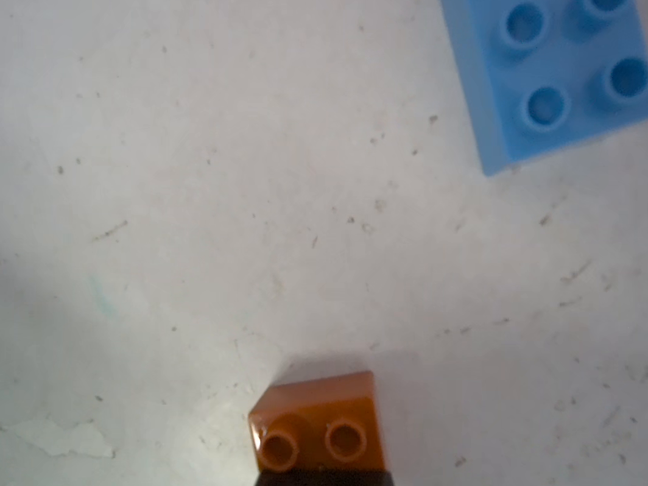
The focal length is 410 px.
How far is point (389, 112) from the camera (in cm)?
10.3
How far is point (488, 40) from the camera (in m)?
0.083
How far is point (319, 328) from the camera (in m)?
0.111
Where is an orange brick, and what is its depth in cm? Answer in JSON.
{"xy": [311, 420], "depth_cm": 9.4}
